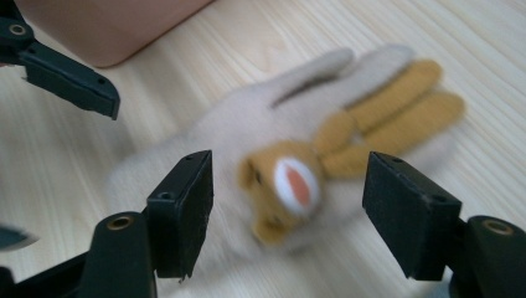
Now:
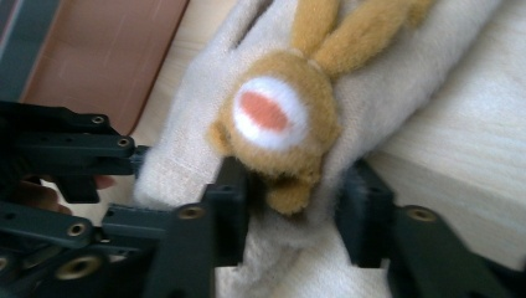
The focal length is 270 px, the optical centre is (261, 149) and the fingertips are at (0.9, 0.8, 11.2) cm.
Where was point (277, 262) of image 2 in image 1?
[227, 259]
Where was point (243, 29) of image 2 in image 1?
[284, 95]
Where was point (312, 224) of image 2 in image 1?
[266, 249]
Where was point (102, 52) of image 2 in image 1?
out of view
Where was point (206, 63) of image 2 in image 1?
[247, 104]
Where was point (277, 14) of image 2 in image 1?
[310, 105]
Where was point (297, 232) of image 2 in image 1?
[256, 249]
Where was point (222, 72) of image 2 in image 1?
[257, 121]
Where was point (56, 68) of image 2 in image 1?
out of view
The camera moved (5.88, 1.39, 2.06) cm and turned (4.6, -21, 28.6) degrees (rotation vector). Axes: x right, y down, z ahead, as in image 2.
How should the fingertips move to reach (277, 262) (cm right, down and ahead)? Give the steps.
Match in image 1: (227, 259)
Lens distortion: small
Corrected for the turn = (227, 259) rotated by (-4.6, 21, -28.6) degrees = (394, 269)
Disparity in x = 394 - 277 = 117 px
Pixels from centre = 394 - 261 = 133 px
Depth = (focal length * move right - pixels from centre * move ahead) / disparity = (270 * 5.88 - 133 * 2.06) / 117 = (1587.6 - 273.98) / 117 = 1313.62 / 117 = 11.2 cm
Right of the camera = (x - centre x) * depth / focal length = (277 - 261) * 11.2 / 270 = 0.7 cm
Down from the camera = (y - centre y) * depth / focal length = (262 - 149) * 11.2 / 270 = 4.7 cm
Offset = (right, down, depth) - fingertips = (0.7, 4.7, 11.2) - (0.9, 0.8, 11.2) = (-0.2, 3.9, 0.0) cm
Would the fingertips close on that exact spot? no
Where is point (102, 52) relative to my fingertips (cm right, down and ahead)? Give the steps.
Match in image 1: out of view, so can't triangulate
Depth: about 18.4 cm
Right of the camera: about -11.0 cm
Down from the camera: about -6.7 cm
Offset = (right, down, depth) - fingertips = (-11.0, -6.7, 18.4) - (0.9, 0.8, 11.2) = (-11.9, -7.5, 7.2) cm
Would the fingertips close on that exact spot? no
